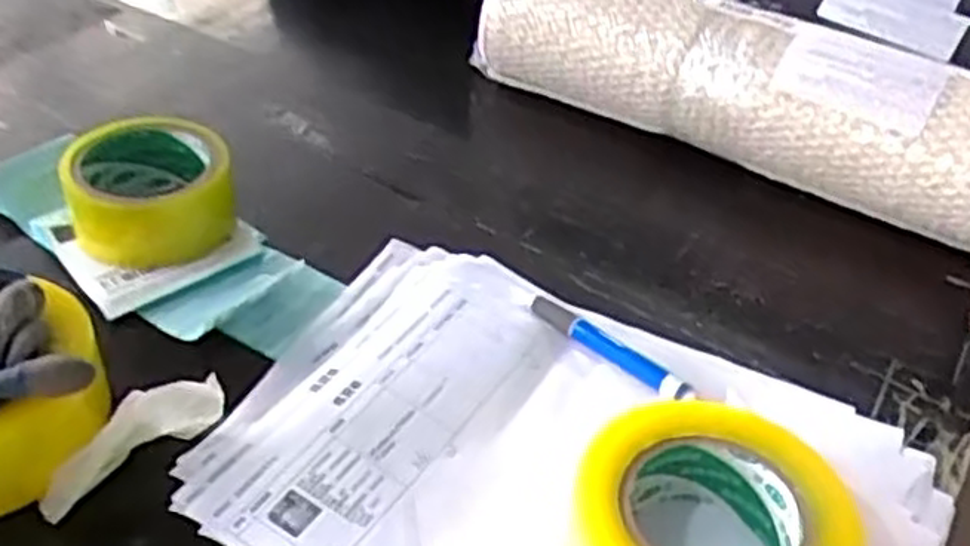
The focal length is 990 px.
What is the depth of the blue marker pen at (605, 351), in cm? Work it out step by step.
Edges: (532, 300), (689, 398)
Actual span across the line of sight ≈ 10.4 cm
Span in pixels = √((689 - 532)² + (398 - 300)²) = 185 px
Distance from the camera = focal length × actual span / span in pixels = 990 × 10.4 / 185 = 55.7 cm
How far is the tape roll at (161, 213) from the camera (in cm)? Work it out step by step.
Edges: (62, 193), (234, 193)
Actual span across the line of sight ≈ 10.9 cm
Span in pixels = 234 - 62 = 172 px
Distance from the camera = focal length × actual span / span in pixels = 990 × 10.9 / 172 = 62.7 cm
